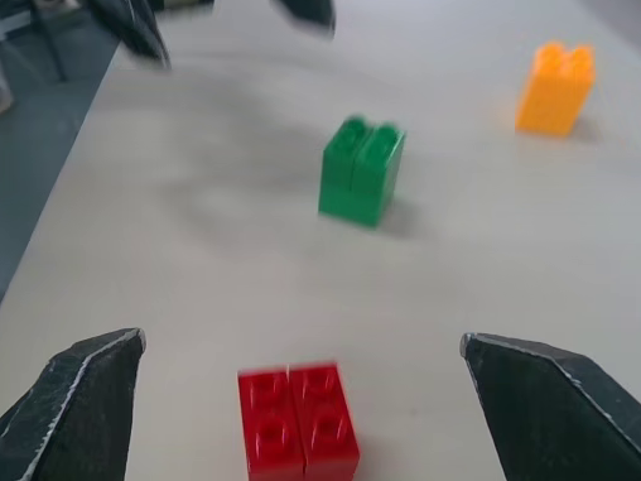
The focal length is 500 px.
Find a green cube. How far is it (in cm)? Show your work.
Pixel: (364, 155)
Opposite edges: (348, 219), (368, 126)
Size in pixels = √((368 − 348)² + (219 − 126)²) = 95 px
Physical size ≈ 4.5 cm
Depth = focal length × physical size ÷ size in pixels = 500 × 4.5 ÷ 95 = 23.7 cm
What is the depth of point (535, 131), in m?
0.302
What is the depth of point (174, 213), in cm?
25.8
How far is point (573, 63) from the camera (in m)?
0.280
